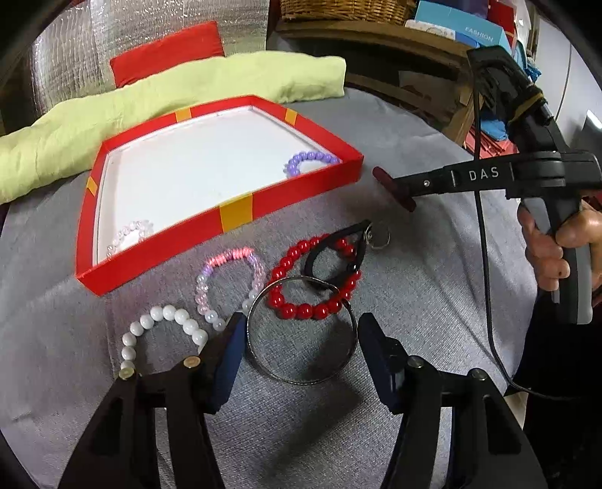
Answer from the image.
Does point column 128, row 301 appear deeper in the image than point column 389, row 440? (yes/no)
Yes.
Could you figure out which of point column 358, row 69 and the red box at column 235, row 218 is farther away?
Point column 358, row 69.
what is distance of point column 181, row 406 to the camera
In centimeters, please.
Approx. 5.3 centimetres.
